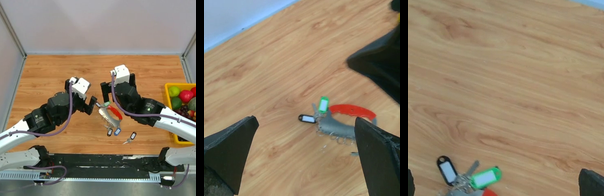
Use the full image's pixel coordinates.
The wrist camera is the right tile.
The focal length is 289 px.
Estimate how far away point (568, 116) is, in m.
0.48
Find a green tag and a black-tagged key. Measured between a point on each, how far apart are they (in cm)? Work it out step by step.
Green tag: pixel (485, 178), depth ≈ 43.2 cm
Black-tagged key: pixel (446, 170), depth ≈ 42.8 cm
Difference across the image ≈ 5.9 cm
Depth difference = 43.2 - 42.8 = 0.4 cm
Total distance = sqrt(difference across the image^2 + depth difference^2) = sqrt(5.9^2 + 0.4^2) = 5.9 cm
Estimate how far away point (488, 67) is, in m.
0.51
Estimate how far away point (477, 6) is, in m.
0.56
